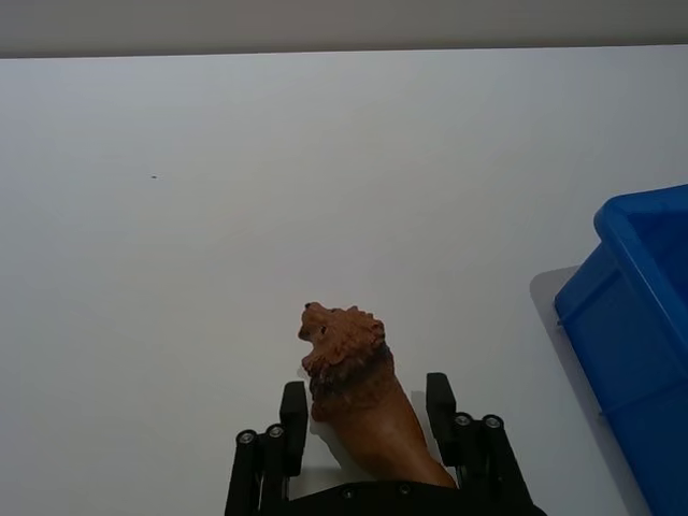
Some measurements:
(1) Roughly how far is the surface at <592, 290> from the fuzzy brown lion doll at <350, 371> in the actual scene?
Solution: about 11.7 centimeters
(2) what's the real distance the surface at <368, 301> to the surface at <116, 161>
Solution: about 18.2 centimeters
(3) The surface at <239, 149> vs the surface at <163, 241>: how much deeper into the scene is the first?
Solution: about 4.6 centimeters
(4) Looking from the camera, how much further away is the surface at <116, 161> than the surface at <267, 407>?
Solution: about 7.6 centimeters
